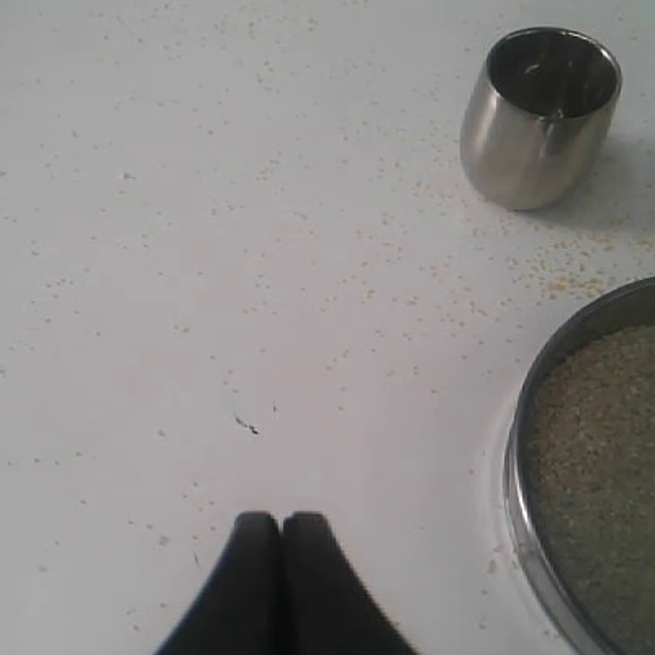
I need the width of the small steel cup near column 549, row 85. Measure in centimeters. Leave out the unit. 7.0
